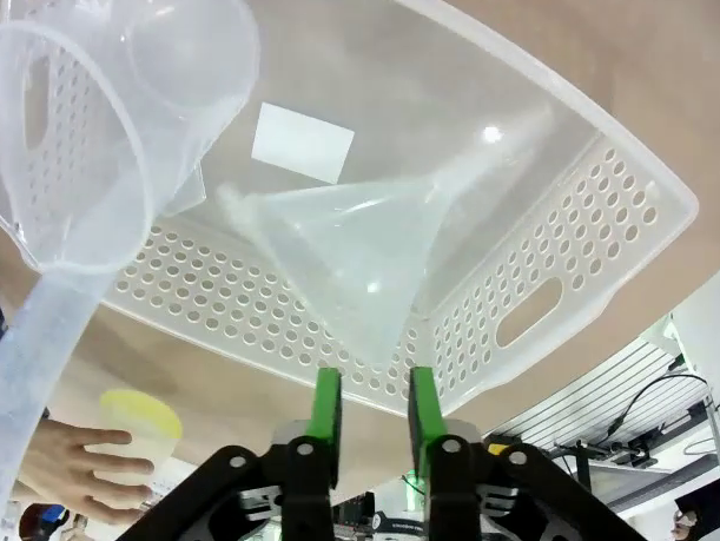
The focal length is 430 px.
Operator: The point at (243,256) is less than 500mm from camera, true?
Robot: yes
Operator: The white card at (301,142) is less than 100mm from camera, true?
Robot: no
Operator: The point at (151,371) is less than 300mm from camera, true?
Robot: no
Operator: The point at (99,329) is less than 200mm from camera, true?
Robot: no
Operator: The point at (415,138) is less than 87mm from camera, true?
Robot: no
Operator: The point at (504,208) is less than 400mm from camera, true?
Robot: yes
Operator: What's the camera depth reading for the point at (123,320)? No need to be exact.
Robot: Approximately 370mm.
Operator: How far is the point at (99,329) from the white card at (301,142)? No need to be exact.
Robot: The distance is about 324mm.
